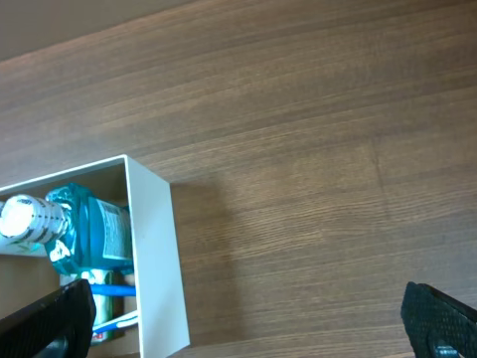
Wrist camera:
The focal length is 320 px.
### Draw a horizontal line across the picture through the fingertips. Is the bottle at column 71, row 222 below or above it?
above

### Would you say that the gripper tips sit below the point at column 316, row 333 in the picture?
no

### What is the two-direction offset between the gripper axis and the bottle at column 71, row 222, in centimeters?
14.9 cm to the left; 6.7 cm down

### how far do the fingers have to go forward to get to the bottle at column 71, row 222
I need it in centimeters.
14.5 cm

